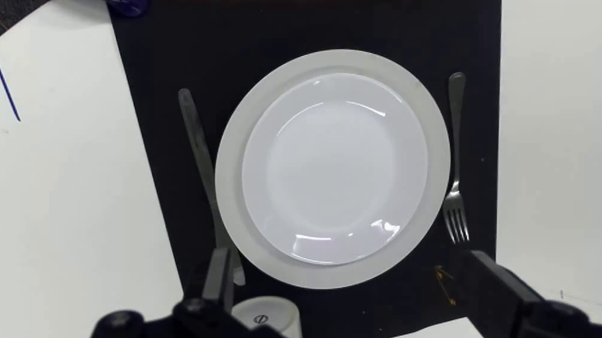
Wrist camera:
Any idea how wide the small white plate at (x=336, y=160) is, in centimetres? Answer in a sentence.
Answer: The small white plate at (x=336, y=160) is roughly 19.0 cm across.
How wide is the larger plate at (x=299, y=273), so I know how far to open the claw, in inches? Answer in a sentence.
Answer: To fit around the larger plate at (x=299, y=273), the fingers should spread 9.4 in.
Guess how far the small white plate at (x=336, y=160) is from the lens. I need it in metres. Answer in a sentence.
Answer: The distance between the lens and the small white plate at (x=336, y=160) is 0.416 m.
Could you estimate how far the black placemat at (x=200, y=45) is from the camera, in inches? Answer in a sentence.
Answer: From the lens, the black placemat at (x=200, y=45) is about 14.8 in away.
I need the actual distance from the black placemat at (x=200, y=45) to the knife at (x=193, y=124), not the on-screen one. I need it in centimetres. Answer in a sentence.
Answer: Measured in 3D, the distance from the black placemat at (x=200, y=45) to the knife at (x=193, y=124) is 7.2 cm.
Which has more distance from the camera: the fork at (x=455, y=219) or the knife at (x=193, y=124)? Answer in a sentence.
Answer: Of the knife at (x=193, y=124) and the fork at (x=455, y=219), the more distant from the viewpoint is the fork.
